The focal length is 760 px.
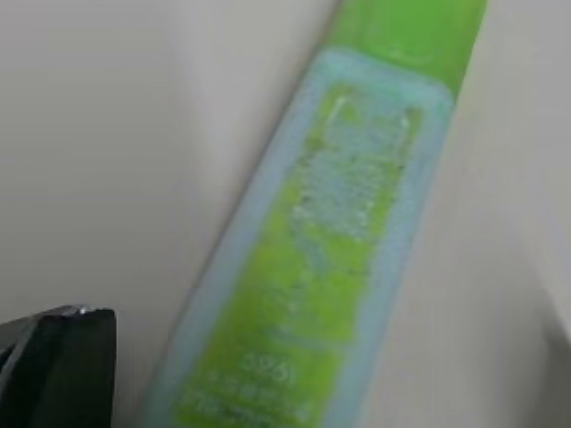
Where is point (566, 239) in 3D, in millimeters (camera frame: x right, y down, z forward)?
(47, 4, 126)

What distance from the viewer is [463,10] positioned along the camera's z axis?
0.448ft

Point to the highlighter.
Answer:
(317,285)

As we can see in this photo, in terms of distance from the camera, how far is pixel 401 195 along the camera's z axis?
0.361 feet

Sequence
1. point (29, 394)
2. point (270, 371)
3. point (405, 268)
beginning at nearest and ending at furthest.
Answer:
point (29, 394)
point (270, 371)
point (405, 268)

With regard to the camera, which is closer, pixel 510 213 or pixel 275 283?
pixel 275 283

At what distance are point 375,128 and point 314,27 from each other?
1.57 inches

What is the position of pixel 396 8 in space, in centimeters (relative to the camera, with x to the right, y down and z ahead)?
(1.9, -3.6, 13.3)

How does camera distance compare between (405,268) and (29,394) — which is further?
(405,268)

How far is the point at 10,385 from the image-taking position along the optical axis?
0.068m

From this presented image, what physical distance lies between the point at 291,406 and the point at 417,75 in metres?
0.061

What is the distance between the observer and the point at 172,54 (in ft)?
0.445

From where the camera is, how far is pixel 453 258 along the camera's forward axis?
11.8 centimetres

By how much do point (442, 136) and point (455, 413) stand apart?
0.044 m

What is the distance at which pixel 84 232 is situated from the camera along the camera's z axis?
4.30 inches

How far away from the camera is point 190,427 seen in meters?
0.086

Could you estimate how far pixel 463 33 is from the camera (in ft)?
0.440

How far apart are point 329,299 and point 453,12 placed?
0.212 feet
